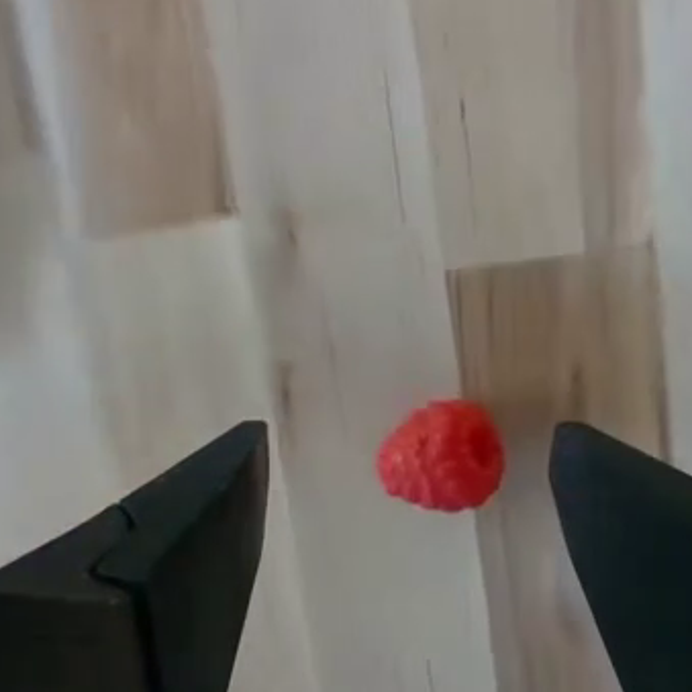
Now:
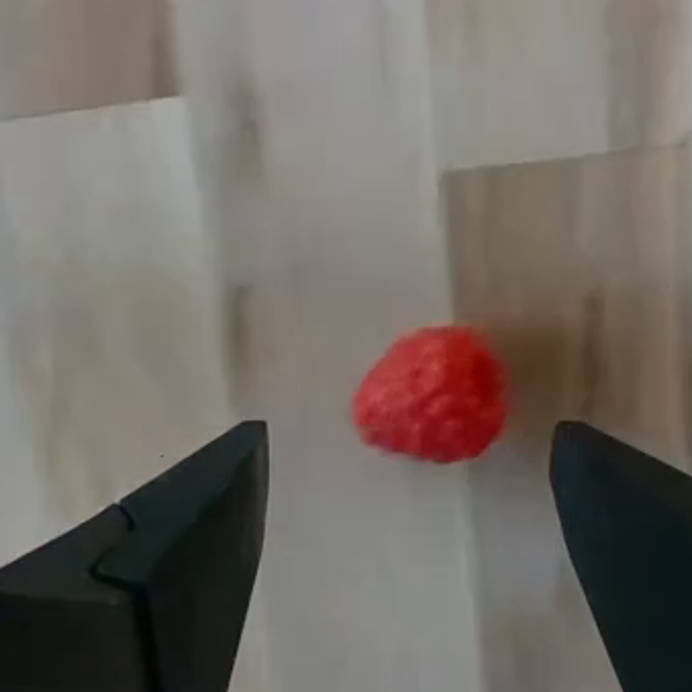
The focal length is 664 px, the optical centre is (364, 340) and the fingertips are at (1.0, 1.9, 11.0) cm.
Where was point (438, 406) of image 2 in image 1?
[440, 471]
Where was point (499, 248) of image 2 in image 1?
[496, 332]
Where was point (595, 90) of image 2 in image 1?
[571, 201]
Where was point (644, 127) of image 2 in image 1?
[613, 231]
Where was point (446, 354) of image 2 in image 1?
[448, 425]
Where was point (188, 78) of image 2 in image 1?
[240, 199]
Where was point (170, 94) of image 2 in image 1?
[226, 214]
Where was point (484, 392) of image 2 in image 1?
[481, 457]
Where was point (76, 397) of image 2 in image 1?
[155, 456]
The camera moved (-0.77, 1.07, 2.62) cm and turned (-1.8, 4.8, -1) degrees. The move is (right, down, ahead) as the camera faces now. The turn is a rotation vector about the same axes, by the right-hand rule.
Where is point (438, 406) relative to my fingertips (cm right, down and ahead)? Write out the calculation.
Match in image 1: (440, 471)
Lens distortion: small
Corrected for the turn = (440, 471) rotated by (1.8, -4.8, 1) degrees = (382, 450)
Shift in x = 382 − 438 = -56 px
Pixels from centre = 382 − 364 = 18 px
Depth = (focal length × move right − pixels from centre × move ahead) / shift = (664 × (-0.77) − 18 × 2.62) / (-56) = (-511.28 − 47.16) / (-56) = -558.44 / (-56) = 10.0 cm
Right of the camera = (x − centre x) × depth / focal length = (438 − 364) × 10.0 / 664 = 1.1 cm
Down from the camera = (y − centre y) × depth / focal length = (406 − 340) × 10.0 / 664 = 1.0 cm
Offset = (right, down, depth) − fingertips = (1.1, 1.0, 10.0) − (1.0, 1.9, 11.0) = (0.1, -0.9, -1.0) cm
Is that point where the fingertips would close? maybe
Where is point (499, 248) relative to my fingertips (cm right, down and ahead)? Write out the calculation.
Match in image 1: (496, 332)
Lens distortion: small
Corrected for the turn = (496, 332) rotated by (1.8, -4.8, 1) degrees = (439, 313)
Shift in y = 313 − 248 = 65 px
Pixels from centre = 313 − 340 = -27 px
Depth = (focal length × move down − pixels from centre × move ahead) / shift = (664 × 1.07 − (-27) × 2.62) / 65 = (710.48 − (-70.74)) / 65 = 781.22 / 65 = 12.0 cm
Right of the camera = (x − centre x) × depth / focal length = (499 − 364) × 12.0 / 664 = 2.4 cm
Down from the camera = (y − centre y) × depth / focal length = (248 − 340) × 12.0 / 664 = -1.7 cm
Offset = (right, down, depth) − fingertips = (2.4, -1.7, 12.0) − (1.0, 1.9, 11.0) = (1.4, -3.6, 1.0) cm
Is that point where the fingertips would close? no
